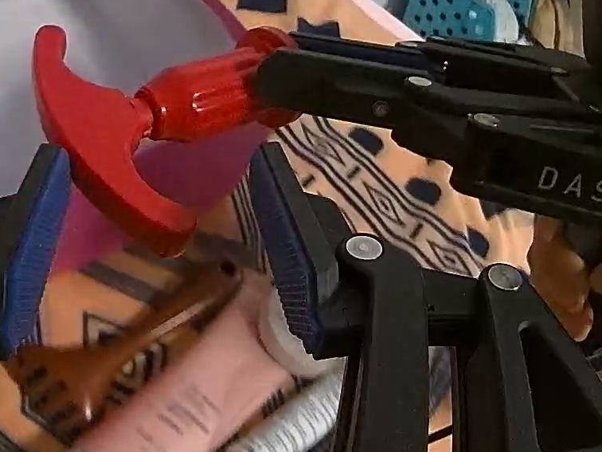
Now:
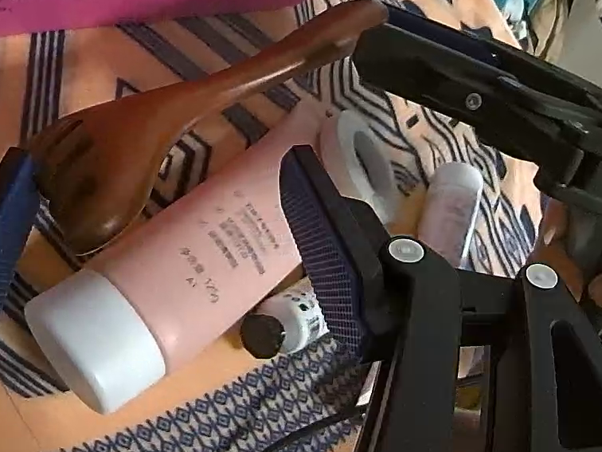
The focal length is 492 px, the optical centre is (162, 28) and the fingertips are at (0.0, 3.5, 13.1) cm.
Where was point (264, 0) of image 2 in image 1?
[203, 201]
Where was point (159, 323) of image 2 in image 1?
out of view
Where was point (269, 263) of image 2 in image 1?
[213, 425]
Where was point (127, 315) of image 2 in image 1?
out of view
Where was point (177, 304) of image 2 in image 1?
out of view
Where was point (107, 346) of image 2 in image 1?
out of view
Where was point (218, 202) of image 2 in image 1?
[168, 389]
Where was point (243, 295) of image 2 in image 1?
out of view
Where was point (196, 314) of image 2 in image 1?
out of view
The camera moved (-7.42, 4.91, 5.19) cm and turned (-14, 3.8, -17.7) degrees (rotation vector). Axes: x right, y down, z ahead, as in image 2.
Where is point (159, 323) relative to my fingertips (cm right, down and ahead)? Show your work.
Match in image 1: out of view, so can't triangulate
Depth by eye: about 12.2 cm
Right of the camera: about -0.1 cm
Down from the camera: about 8.4 cm
Offset = (right, down, depth) - fingertips = (-0.1, 8.4, 12.2) - (0.0, 3.5, 13.1) = (-0.1, 4.9, -0.9) cm
Between the fingers? no
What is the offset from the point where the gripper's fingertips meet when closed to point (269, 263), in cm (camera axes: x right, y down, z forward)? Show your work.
Match in image 1: (213, 425)
Lens distortion: too large to triangulate
Depth by eye: about 15.5 cm
Right of the camera: about 3.8 cm
Down from the camera: about 8.2 cm
Offset = (right, down, depth) - fingertips = (3.8, 8.2, 15.5) - (0.0, 3.5, 13.1) = (3.8, 4.7, 2.4) cm
Between the fingers? no
